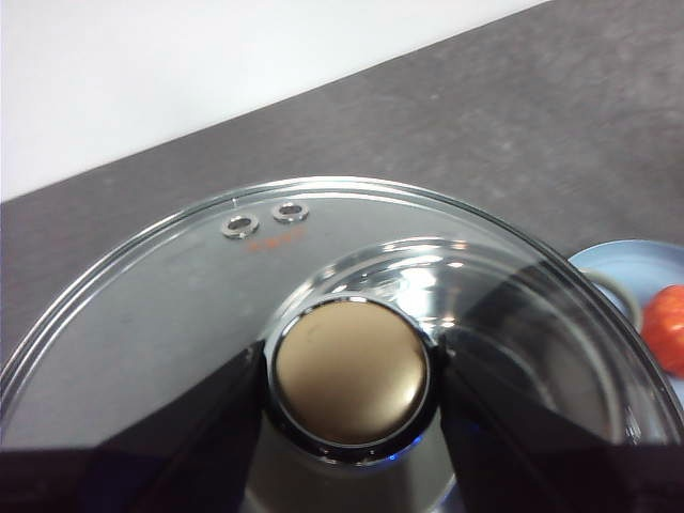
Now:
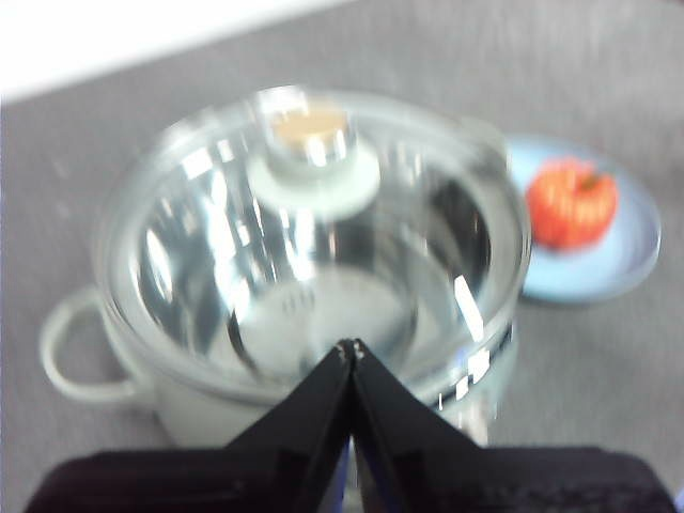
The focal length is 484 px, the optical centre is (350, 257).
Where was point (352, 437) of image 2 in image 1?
on the gripper
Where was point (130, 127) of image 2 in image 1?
hidden
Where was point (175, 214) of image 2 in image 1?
hidden
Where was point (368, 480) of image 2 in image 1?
on the gripper
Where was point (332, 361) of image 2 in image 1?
on the gripper
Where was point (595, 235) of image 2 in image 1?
out of view
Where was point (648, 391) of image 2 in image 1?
out of view
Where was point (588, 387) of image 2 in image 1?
out of view
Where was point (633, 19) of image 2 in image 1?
out of view
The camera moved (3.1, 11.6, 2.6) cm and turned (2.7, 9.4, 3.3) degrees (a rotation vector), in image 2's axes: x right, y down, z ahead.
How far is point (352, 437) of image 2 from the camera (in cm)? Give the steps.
Same point in image 1: it moves with the camera, so can't triangulate
Estimated depth: about 11.7 cm
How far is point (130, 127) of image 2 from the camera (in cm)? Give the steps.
Same point in image 1: hidden, so can't triangulate
Estimated depth: about 58.1 cm
